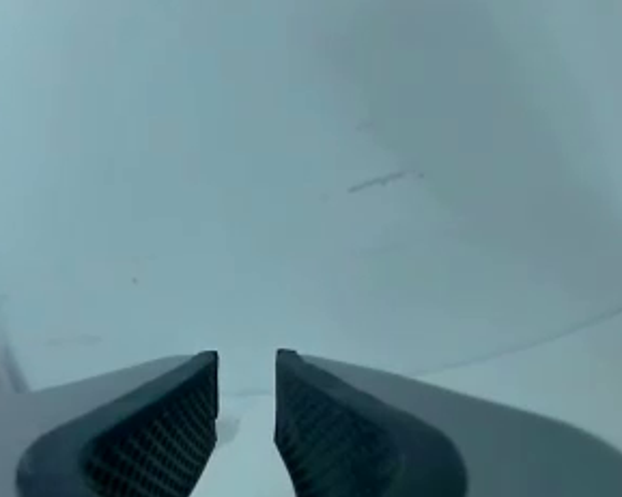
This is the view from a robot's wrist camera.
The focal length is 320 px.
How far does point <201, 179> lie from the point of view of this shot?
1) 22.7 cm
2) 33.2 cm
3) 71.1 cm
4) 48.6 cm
4

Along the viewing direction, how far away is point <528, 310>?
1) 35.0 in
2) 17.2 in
2

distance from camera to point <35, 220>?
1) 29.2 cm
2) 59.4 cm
2

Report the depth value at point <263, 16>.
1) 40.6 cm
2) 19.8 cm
1

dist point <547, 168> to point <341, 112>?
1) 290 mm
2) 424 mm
1

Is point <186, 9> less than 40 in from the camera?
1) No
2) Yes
2

